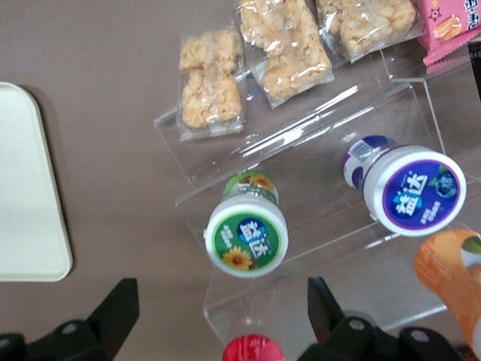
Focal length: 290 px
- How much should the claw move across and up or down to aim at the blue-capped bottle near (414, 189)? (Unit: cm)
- 11.2 cm right, then 4.5 cm up
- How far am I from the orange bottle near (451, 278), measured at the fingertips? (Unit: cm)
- 13.3 cm
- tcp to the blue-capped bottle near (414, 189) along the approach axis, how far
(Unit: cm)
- 2.4 cm
